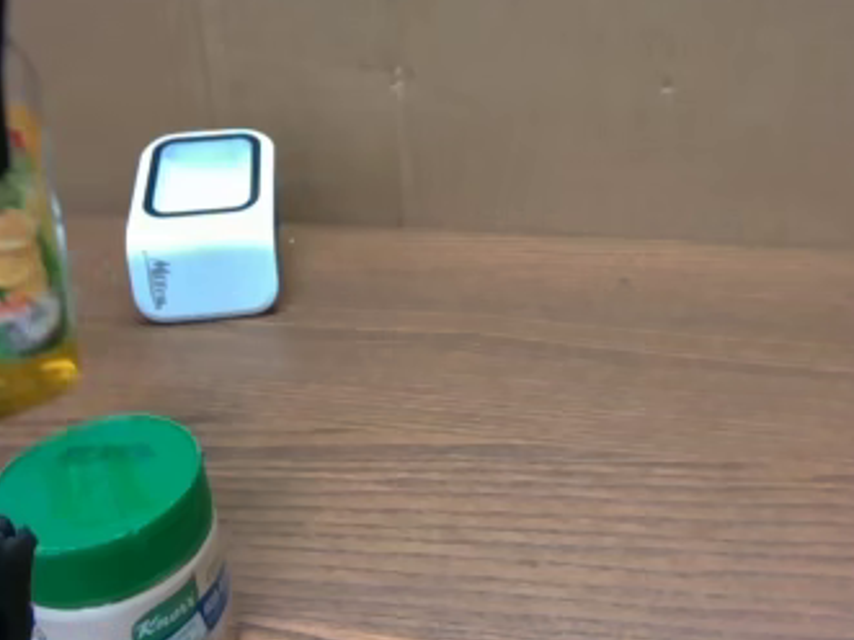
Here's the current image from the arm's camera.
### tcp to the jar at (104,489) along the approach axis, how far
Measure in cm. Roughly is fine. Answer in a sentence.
The forward offset of the jar at (104,489) from the gripper's fingertips along the tool axis is 14 centimeters.

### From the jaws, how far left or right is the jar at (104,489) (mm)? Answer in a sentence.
Relative to the jaws, the side-to-side position of the jar at (104,489) is 117 millimeters to the left.

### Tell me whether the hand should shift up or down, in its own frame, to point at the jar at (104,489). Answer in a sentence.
In the gripper's frame, pointing straight at the jar at (104,489) requires the gripper to move down.

